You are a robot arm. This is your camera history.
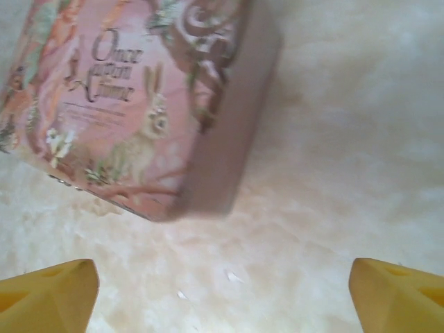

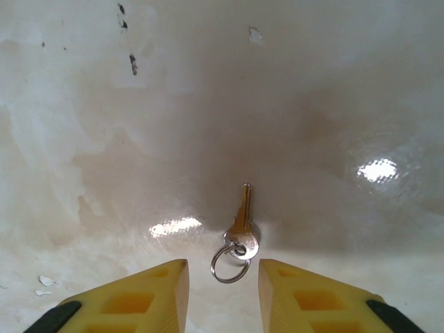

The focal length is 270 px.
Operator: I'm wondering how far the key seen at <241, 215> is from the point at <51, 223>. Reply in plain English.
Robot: The point at <51, 223> and the key seen at <241, 215> are 88mm apart.
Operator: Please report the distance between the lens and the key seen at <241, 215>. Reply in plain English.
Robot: The scene depth at the key seen at <241, 215> is 98mm.
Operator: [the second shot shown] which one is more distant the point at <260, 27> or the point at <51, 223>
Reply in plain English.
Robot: Depth comparison of the point at <260, 27> and the point at <51, 223>: the farther is the point at <51, 223>.
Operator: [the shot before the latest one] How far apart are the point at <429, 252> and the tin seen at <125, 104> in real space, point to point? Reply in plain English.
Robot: The distance from the point at <429, 252> to the tin seen at <125, 104> is 220mm.
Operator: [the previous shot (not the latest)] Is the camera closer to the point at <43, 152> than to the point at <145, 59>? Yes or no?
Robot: no
